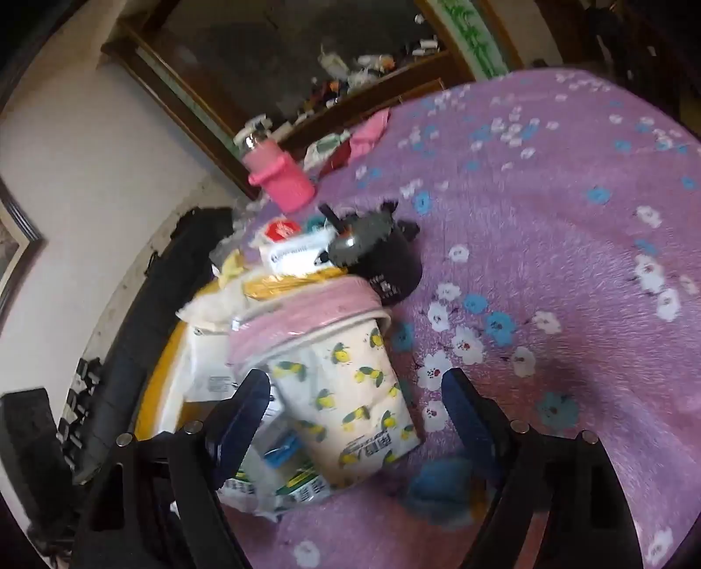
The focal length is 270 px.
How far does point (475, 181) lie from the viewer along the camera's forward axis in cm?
22.1

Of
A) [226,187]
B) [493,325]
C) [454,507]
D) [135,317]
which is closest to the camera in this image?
[454,507]

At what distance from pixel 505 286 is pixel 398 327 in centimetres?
7.4

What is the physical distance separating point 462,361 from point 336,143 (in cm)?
60.7

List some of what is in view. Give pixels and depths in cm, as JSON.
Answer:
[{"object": "upright lemon-print soft tissue pack", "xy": [351, 394], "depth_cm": 11.8}]

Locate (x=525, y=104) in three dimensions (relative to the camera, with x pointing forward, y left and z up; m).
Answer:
(0.261, -0.256, 0.292)

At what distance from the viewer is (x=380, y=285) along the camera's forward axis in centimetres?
17.9

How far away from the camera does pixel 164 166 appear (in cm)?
131.5

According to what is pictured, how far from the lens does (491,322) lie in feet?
0.455

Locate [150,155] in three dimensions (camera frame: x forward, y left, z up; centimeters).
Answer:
(120.9, 135.8, 95.7)

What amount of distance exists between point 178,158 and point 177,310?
3.698 ft

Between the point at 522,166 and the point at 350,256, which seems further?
the point at 522,166

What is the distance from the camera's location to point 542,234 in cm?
14.7

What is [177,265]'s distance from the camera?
1.201 m

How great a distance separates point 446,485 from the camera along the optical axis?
0.326 feet

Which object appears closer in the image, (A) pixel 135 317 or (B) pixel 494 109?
(B) pixel 494 109

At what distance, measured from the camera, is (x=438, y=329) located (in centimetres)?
15.8

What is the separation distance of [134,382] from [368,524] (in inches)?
52.64
